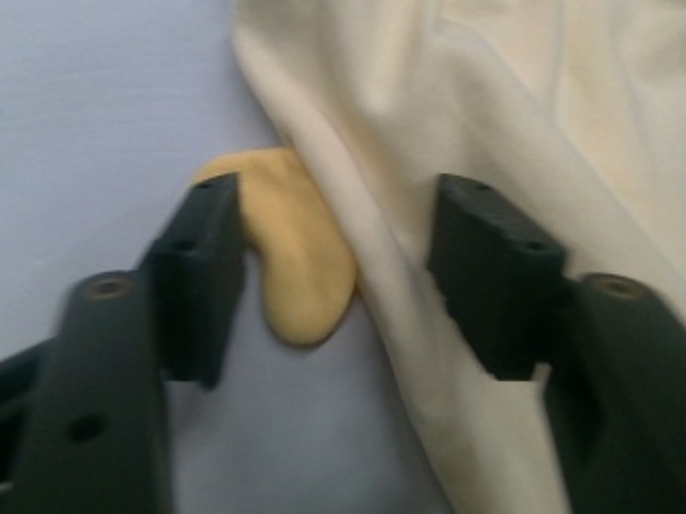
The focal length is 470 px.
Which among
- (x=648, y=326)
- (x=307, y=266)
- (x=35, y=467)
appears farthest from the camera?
(x=307, y=266)

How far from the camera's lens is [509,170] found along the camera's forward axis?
0.099 metres

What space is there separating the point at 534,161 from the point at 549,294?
35mm

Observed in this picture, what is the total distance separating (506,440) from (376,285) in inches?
1.52

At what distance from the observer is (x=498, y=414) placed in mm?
93

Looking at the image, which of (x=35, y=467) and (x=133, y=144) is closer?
(x=35, y=467)

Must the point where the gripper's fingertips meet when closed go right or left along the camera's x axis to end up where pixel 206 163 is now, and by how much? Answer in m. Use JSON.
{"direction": "left", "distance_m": 0.030}

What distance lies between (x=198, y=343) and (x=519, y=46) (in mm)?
107

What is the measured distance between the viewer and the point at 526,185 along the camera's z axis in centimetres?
9.8

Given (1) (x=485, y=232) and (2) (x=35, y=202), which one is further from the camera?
(2) (x=35, y=202)

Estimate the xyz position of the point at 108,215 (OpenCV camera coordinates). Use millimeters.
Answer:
(-54, -10, 103)

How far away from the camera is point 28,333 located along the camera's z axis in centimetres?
9.2

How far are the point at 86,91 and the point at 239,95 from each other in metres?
0.038

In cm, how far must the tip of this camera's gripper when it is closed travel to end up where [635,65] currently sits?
10.2

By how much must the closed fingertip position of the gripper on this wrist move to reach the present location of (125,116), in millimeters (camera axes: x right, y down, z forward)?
(-51, -31, 5)

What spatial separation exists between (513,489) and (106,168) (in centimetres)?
11.1

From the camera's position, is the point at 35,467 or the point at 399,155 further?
the point at 399,155

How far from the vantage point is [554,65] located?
0.395 ft

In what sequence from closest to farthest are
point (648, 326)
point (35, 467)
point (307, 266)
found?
1. point (35, 467)
2. point (648, 326)
3. point (307, 266)

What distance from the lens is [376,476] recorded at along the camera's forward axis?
3.79 inches

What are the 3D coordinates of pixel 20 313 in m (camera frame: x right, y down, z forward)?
(-0.068, 0.012, 0.093)

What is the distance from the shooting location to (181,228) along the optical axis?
7.6 cm

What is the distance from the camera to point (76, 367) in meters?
0.053

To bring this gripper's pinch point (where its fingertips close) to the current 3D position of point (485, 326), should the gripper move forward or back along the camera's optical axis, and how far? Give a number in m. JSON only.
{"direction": "back", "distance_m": 0.028}

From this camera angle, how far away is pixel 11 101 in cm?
10.8

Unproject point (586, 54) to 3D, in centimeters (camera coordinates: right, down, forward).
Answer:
(6.4, -5.3, 12.7)

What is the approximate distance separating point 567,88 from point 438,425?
0.297ft
